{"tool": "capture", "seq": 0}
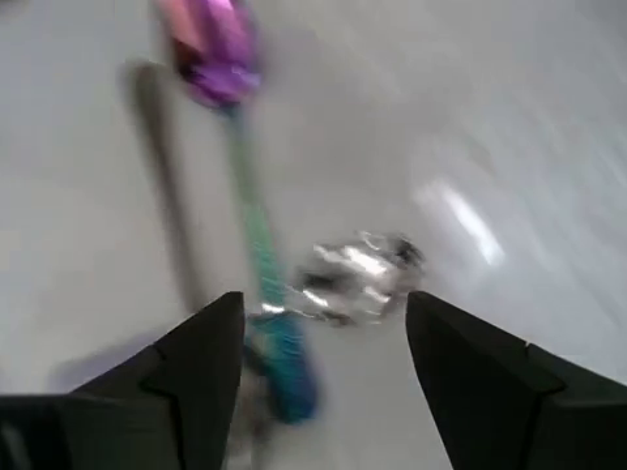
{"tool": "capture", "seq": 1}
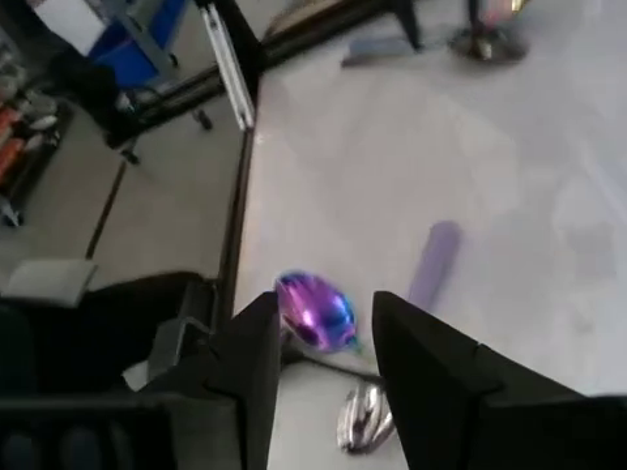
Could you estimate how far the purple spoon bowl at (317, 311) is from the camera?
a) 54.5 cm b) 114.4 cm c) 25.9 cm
c)
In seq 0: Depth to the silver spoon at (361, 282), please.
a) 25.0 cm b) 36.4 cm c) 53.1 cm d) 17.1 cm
d)
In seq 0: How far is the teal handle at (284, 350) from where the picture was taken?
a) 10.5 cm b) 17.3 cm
b)
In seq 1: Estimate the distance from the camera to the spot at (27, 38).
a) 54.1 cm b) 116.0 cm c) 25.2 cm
a)
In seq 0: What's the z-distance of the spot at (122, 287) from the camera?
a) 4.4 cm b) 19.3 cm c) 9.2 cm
b)
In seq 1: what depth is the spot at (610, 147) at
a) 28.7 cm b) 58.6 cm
a)
